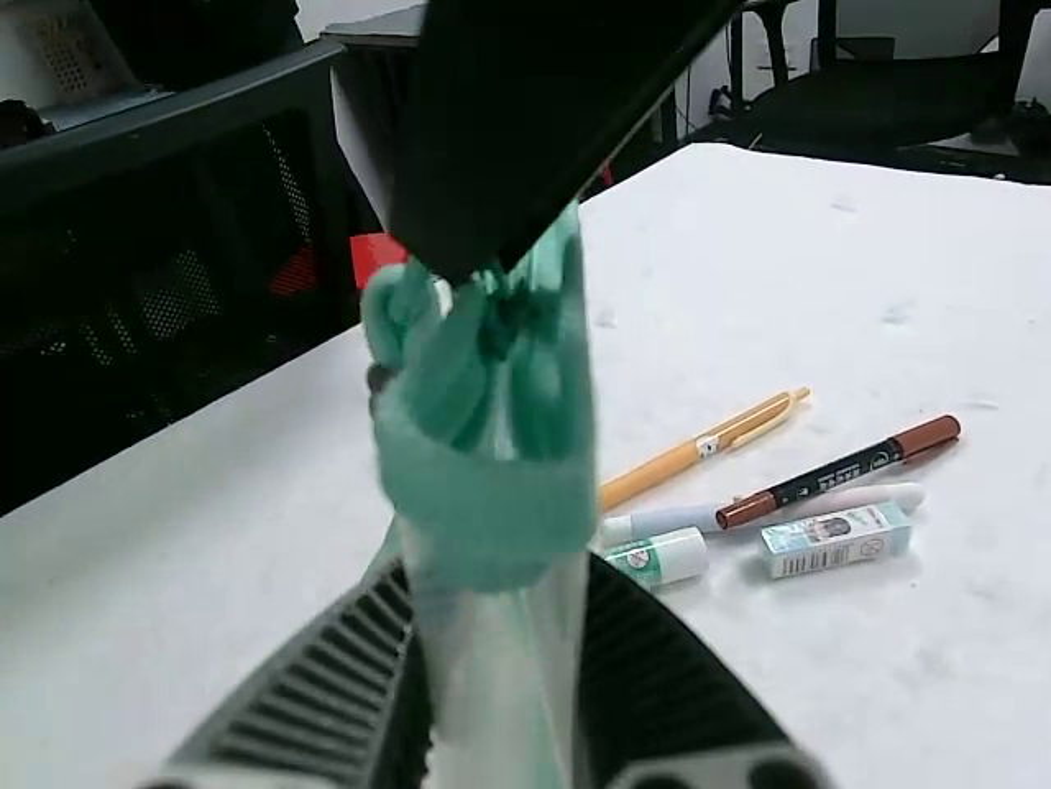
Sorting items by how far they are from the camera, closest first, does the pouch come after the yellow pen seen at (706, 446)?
no
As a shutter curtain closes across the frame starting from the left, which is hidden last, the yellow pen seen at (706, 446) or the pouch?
the yellow pen
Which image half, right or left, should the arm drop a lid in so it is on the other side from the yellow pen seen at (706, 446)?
left
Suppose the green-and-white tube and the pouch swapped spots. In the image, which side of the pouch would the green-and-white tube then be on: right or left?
left
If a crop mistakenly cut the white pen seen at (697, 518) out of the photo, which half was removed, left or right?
right
